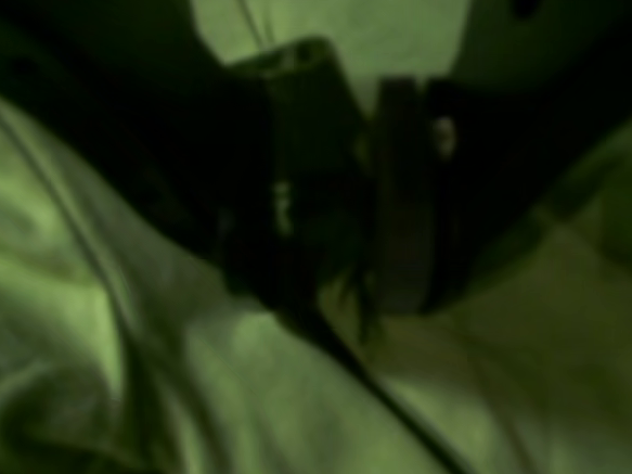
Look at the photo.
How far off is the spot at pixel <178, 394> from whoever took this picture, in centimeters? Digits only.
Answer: 11.6
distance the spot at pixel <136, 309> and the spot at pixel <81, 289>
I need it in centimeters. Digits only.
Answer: 1.2
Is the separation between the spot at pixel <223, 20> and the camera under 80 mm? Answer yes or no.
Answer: No
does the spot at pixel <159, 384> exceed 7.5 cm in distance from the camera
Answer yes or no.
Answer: Yes
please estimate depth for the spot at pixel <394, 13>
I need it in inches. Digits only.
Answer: 5.9
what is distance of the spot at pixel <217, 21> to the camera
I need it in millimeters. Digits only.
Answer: 148
